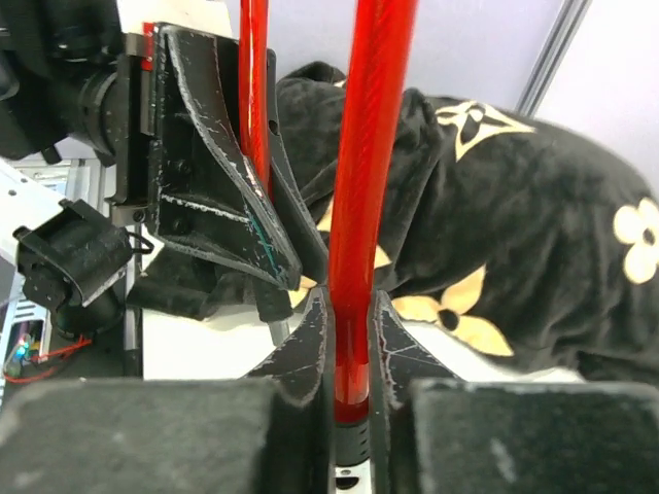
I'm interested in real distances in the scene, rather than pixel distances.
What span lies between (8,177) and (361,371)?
0.418 m

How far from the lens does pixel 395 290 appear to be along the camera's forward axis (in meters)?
0.546

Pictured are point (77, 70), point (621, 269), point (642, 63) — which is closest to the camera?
point (77, 70)

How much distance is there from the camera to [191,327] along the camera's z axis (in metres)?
0.528

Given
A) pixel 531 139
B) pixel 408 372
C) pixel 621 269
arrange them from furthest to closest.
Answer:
pixel 531 139 → pixel 621 269 → pixel 408 372

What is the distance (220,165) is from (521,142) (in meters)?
0.437

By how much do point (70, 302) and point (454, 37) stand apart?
26.61 inches

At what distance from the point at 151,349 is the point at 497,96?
742 mm

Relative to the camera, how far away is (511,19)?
2.402 feet

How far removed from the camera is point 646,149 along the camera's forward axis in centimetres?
65.6

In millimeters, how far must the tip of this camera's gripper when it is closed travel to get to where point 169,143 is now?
120

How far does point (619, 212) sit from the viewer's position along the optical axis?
489mm

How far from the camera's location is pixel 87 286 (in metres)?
0.416

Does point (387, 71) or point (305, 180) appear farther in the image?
point (305, 180)

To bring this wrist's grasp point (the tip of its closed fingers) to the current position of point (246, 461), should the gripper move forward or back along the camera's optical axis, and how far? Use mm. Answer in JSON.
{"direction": "back", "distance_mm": 109}

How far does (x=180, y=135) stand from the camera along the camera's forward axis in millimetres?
211

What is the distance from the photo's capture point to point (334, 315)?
122 millimetres

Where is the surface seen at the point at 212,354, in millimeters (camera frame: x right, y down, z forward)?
(-130, 120, 507)

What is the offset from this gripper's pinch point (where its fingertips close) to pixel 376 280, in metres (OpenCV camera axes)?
(0.046, 0.021, 0.365)

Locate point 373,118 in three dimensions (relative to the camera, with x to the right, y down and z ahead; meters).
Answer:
(0.010, -0.029, 0.100)

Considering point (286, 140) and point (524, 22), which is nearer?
point (286, 140)

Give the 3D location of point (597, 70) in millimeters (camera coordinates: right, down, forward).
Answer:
(456, -300, 722)

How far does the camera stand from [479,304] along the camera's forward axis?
524mm

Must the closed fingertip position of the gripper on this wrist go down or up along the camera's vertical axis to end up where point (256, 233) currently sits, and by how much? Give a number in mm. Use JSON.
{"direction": "up", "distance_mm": 24}

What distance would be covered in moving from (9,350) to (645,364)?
0.705 meters

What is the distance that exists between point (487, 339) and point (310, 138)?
12.65 inches

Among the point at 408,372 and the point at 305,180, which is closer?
the point at 408,372
